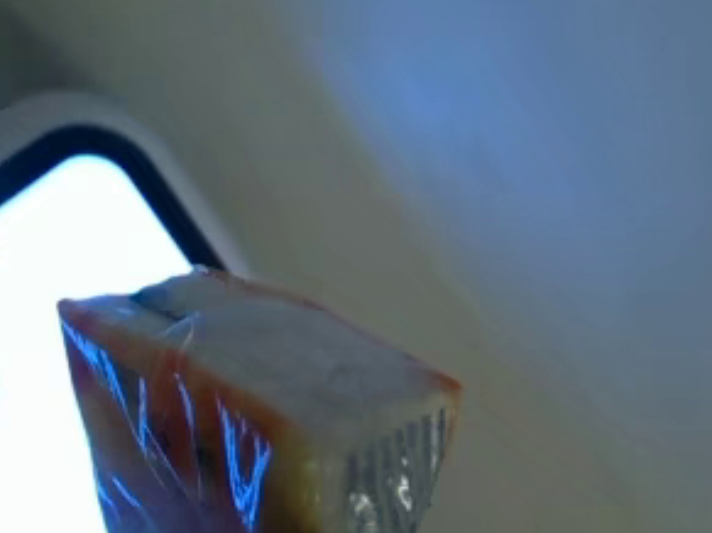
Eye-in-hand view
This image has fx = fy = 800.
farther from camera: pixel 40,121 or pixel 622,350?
Pixel 622,350
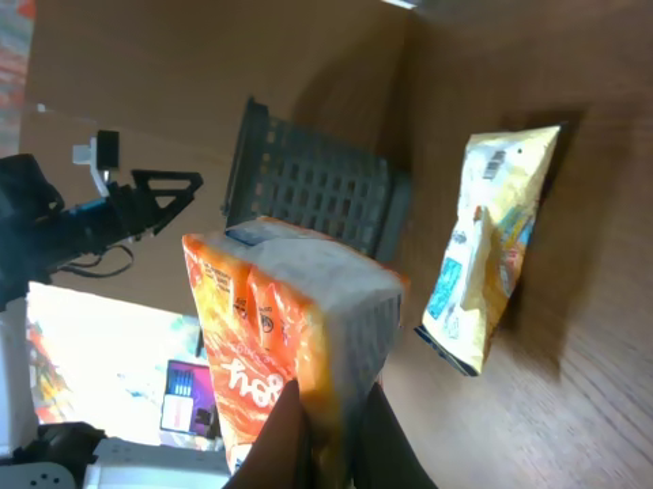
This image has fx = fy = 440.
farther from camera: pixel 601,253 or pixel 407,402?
Pixel 407,402
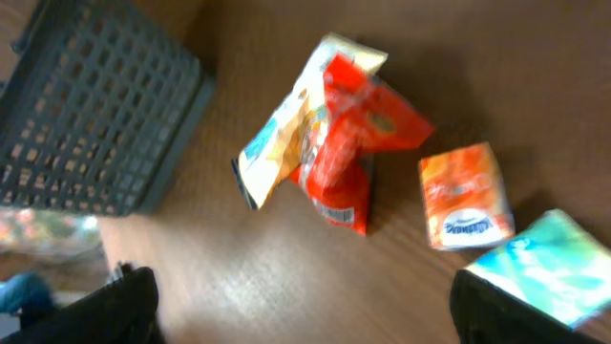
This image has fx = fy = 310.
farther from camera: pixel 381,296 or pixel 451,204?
Pixel 381,296
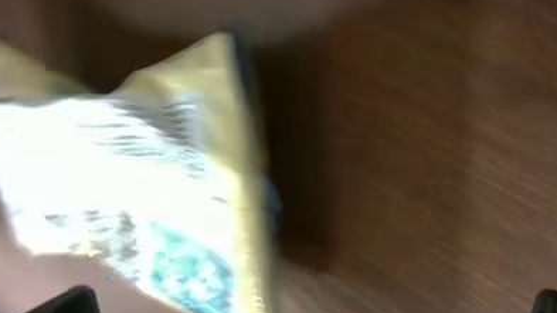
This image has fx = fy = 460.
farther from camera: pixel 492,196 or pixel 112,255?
Pixel 112,255
